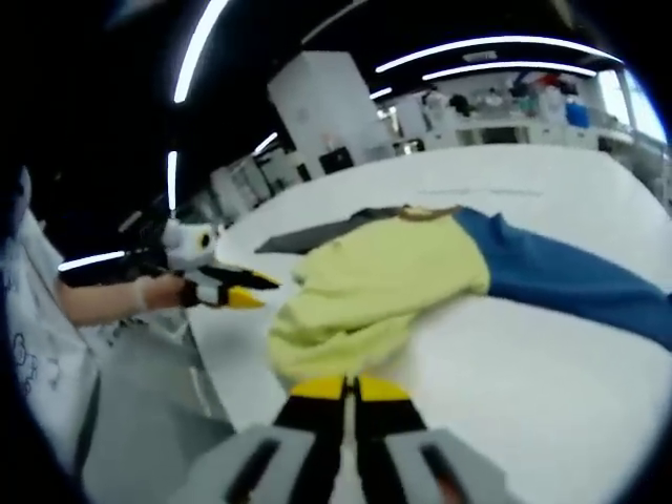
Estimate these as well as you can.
the surface at 300,143 farther than the surface at 432,239 by: 2.586 meters.
depth at the surface at 271,158: 5.006 meters.
the surface at 234,421 range from camera: 0.188 meters.
shallower of the surface at 356,292 and the surface at 286,201: The surface at 356,292.
the surface at 234,421 / the surface at 286,201 distance: 1.262 meters.
line length the surface at 432,239 to the surface at 276,302: 0.274 meters.
